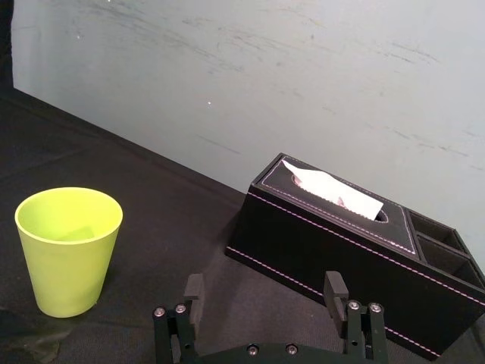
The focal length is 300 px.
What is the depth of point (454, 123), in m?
0.56
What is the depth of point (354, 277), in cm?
29.2
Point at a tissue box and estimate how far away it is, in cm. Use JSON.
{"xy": [333, 243], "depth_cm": 28.6}
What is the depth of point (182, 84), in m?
0.72
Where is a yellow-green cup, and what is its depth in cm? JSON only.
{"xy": [68, 251], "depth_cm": 17.9}
